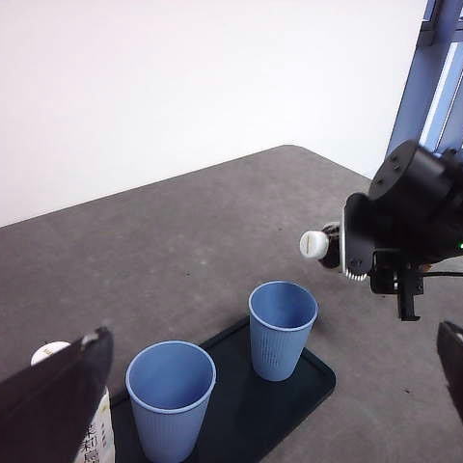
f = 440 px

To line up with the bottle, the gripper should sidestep left.
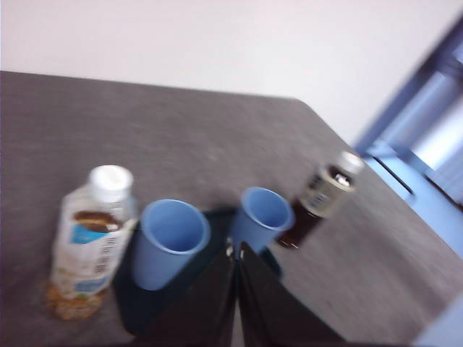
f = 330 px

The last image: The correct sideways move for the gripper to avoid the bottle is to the right.
